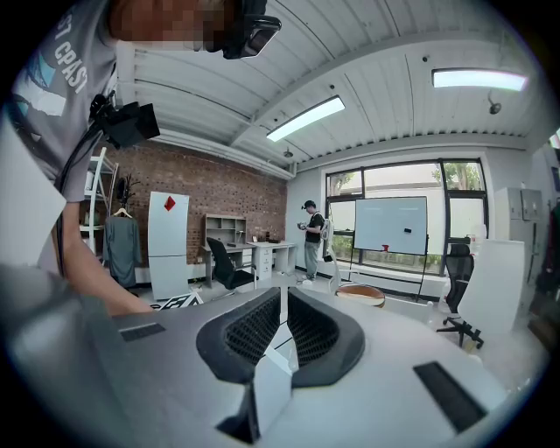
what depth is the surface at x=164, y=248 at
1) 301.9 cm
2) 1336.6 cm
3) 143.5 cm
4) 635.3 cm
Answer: 3
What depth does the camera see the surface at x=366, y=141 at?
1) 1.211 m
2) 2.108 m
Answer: 2
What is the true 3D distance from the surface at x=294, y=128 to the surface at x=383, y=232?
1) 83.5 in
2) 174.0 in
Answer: 1
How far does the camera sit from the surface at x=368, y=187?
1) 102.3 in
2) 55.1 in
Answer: 1
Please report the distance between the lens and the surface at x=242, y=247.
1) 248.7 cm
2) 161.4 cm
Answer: 1
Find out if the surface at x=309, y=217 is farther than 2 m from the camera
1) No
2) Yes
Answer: 2
